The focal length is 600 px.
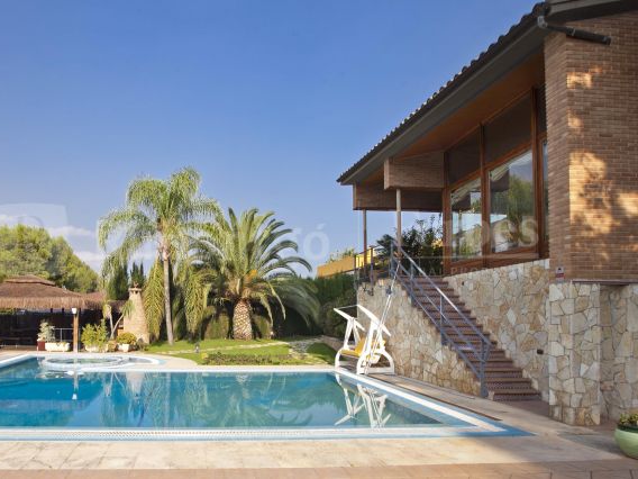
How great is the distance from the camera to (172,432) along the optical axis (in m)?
7.17

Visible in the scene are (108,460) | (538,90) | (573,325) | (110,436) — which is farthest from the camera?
(538,90)

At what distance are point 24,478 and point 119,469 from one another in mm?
820

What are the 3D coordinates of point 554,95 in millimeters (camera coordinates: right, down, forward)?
(3244, -2002, 8605)

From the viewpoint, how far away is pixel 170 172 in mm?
20309

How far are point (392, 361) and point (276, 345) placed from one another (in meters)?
7.43

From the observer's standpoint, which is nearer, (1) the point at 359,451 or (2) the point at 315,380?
(1) the point at 359,451

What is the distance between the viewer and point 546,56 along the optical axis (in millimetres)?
8806

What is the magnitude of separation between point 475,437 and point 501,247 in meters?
6.11

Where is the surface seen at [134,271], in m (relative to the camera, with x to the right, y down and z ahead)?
(-6.68, 1.16, 21.08)

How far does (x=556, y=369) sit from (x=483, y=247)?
5.38m

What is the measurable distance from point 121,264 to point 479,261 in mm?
12024

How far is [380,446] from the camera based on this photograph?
22.0 feet

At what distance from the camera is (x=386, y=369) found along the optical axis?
46.1 feet

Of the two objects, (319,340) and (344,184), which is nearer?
(344,184)

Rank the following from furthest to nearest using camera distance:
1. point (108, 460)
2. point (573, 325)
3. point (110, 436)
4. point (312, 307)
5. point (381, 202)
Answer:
point (312, 307), point (381, 202), point (573, 325), point (110, 436), point (108, 460)

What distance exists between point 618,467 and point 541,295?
4251 mm

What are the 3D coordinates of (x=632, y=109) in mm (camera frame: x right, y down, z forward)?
(4237, -1760, 8513)

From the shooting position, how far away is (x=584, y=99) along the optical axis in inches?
327

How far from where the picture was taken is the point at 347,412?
980 centimetres

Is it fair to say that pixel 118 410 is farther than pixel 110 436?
Yes

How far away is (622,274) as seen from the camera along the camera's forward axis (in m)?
8.29

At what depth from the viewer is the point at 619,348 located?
842 centimetres
